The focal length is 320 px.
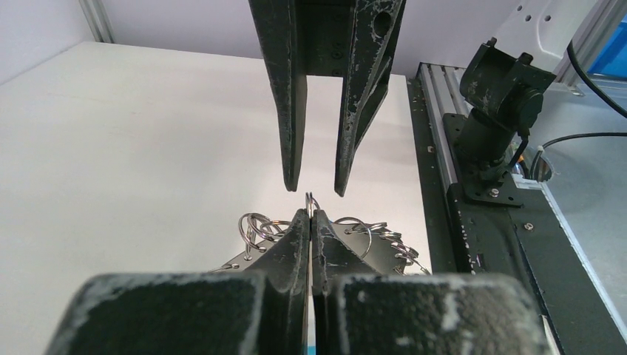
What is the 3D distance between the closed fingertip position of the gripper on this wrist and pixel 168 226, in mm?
254

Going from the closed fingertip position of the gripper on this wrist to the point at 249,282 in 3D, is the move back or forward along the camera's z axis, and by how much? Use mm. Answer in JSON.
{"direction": "back", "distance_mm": 116}

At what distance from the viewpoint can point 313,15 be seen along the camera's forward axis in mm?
157

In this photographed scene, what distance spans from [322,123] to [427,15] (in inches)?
13.43

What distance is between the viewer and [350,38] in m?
0.14

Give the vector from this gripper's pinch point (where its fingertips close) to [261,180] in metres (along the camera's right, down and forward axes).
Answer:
(-0.067, -0.016, 0.256)

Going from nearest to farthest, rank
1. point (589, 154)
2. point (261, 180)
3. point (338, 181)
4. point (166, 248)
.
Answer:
point (338, 181) < point (166, 248) < point (261, 180) < point (589, 154)

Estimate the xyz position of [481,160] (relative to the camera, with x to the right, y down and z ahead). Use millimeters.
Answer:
(223, -27, 427)

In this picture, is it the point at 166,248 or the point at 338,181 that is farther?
the point at 166,248

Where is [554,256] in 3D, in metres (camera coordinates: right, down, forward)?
(0.256, 0.082, 0.339)

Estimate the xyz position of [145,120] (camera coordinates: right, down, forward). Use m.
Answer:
(-0.263, -0.091, 0.488)

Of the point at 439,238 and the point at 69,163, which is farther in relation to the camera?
the point at 69,163

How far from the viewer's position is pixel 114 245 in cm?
32.6

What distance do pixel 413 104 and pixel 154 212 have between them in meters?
0.46

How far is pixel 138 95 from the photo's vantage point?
1.772 feet

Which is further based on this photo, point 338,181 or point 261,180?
point 261,180

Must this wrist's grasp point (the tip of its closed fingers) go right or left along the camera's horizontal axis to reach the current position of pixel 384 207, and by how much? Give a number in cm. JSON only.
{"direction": "right", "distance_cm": 8.5}

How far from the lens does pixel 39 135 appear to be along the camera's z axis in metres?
0.45

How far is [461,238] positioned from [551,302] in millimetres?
98

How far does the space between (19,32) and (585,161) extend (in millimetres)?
960

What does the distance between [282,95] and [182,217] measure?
0.857 ft

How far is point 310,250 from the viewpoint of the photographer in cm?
9.9

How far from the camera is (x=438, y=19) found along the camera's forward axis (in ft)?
2.07

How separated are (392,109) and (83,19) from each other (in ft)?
2.26

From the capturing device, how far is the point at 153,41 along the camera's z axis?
734mm

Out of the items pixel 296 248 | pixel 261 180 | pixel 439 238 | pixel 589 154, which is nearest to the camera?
pixel 296 248

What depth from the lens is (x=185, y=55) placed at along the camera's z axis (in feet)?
2.17
